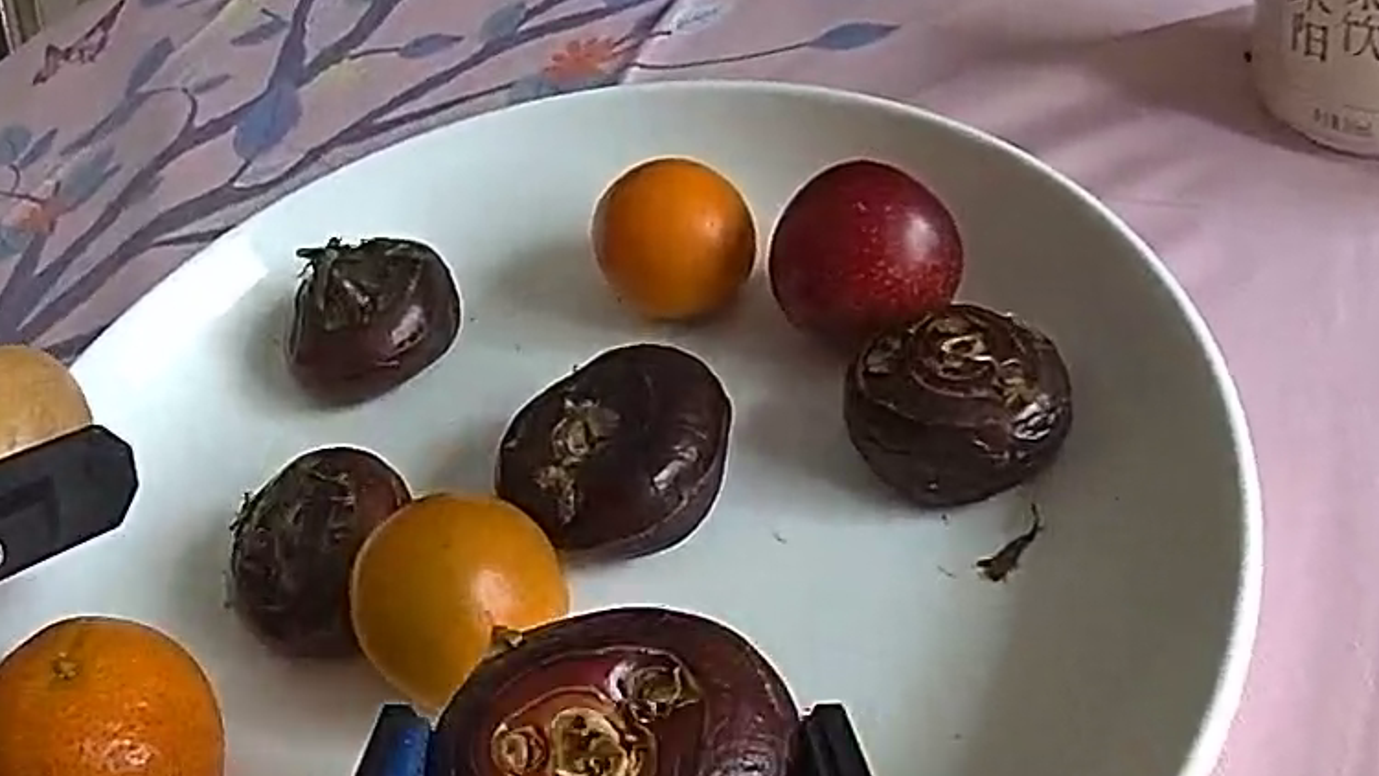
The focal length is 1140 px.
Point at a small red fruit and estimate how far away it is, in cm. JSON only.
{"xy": [870, 249], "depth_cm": 21.4}
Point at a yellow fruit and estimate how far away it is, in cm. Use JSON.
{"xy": [2, 398], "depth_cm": 17.7}
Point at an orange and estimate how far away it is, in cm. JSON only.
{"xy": [94, 721], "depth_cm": 16.6}
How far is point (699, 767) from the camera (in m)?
0.107
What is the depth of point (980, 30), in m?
0.329
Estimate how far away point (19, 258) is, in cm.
39.2
